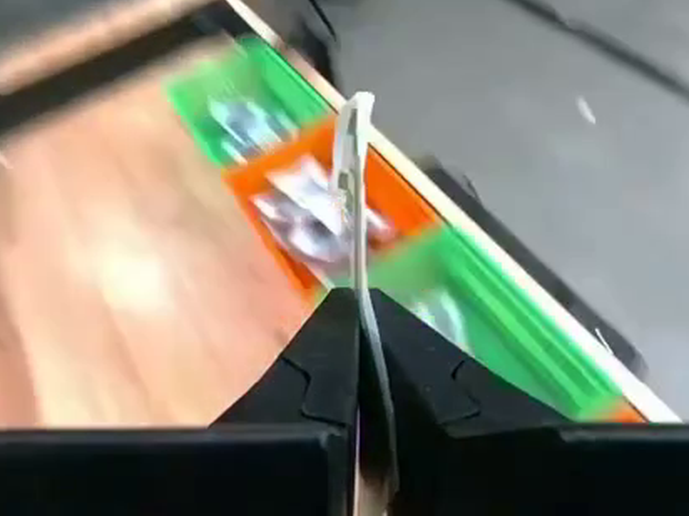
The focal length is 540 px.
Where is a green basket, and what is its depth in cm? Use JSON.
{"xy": [507, 333], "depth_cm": 36.1}
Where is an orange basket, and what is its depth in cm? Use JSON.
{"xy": [395, 199], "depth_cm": 42.5}
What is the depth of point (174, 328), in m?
0.43
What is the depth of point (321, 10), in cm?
219.6
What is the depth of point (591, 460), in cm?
3.5
